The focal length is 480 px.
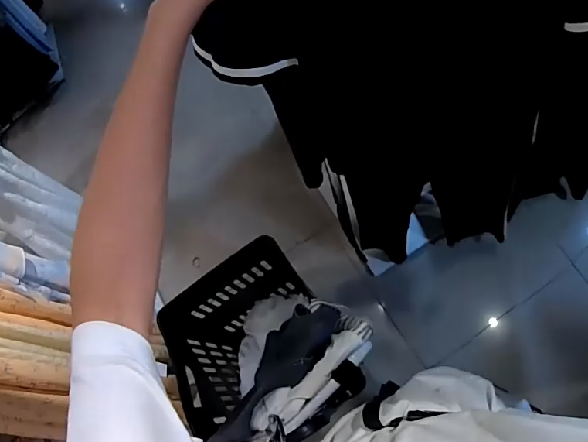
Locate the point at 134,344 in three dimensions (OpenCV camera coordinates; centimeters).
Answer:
(-10.0, 7.5, 27.5)

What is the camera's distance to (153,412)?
0.255m

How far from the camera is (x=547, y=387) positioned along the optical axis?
3.967 ft

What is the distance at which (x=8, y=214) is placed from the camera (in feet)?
3.840

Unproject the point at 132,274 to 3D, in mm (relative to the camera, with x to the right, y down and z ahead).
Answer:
(-105, 35, 293)

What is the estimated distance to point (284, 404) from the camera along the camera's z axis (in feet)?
2.409

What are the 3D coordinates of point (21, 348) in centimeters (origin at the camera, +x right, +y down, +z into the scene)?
(-60.4, 27.7, 88.7)

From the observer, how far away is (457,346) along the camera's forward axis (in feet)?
4.618

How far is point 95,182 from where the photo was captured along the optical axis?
0.299m

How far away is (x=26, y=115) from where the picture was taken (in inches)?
90.79

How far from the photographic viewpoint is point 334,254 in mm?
1619

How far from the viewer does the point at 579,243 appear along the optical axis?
1356 mm

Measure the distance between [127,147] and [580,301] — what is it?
147.1 centimetres
